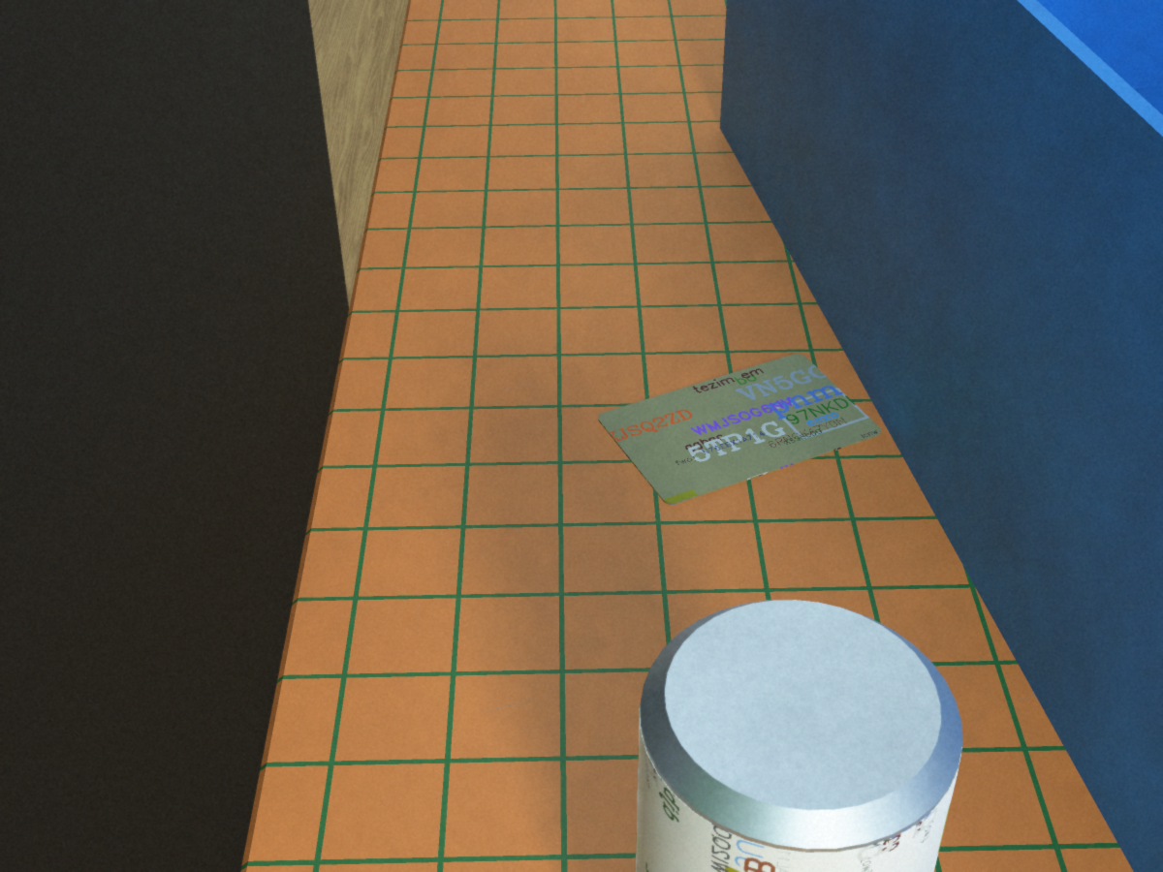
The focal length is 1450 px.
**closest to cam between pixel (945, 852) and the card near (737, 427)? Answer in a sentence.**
Pixel (945, 852) sits closer.

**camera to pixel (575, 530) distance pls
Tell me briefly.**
Somewhere near 18.4 inches.

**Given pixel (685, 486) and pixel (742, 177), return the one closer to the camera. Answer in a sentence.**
Pixel (685, 486) is nearer.

